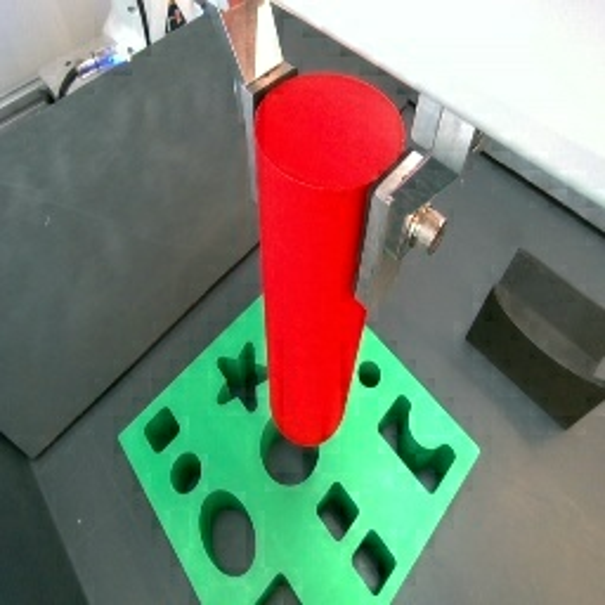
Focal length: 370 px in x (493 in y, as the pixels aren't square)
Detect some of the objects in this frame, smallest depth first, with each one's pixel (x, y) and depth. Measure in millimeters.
green shape sorter board: [353, 530]; 300 mm
black curved block: [535, 327]; 371 mm

